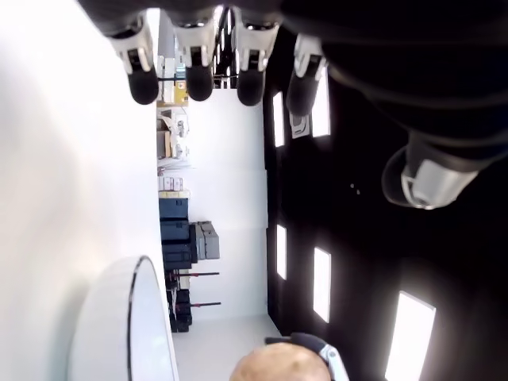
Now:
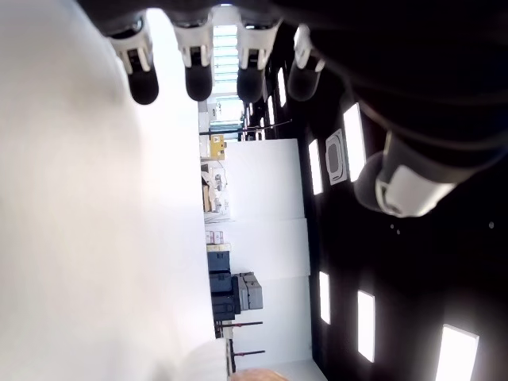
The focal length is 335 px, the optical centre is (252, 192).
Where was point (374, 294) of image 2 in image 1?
[330, 252]
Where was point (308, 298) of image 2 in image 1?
[265, 251]
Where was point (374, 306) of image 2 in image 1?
[330, 265]
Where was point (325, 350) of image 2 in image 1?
[280, 306]
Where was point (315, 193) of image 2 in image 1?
[277, 145]
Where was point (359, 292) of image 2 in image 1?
[316, 249]
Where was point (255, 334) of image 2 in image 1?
[212, 285]
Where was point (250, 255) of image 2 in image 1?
[209, 204]
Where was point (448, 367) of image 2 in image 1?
[403, 336]
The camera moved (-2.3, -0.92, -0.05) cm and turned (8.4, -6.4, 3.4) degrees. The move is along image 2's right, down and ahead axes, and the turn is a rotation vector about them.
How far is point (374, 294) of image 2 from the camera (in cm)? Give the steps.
Match in image 1: (330, 252)
Lens distortion: too large to triangulate
Depth by eye ≈ 306.0 cm
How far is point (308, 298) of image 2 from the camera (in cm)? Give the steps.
Match in image 1: (265, 251)
Lens distortion: too large to triangulate
Depth by eye ≈ 438.6 cm
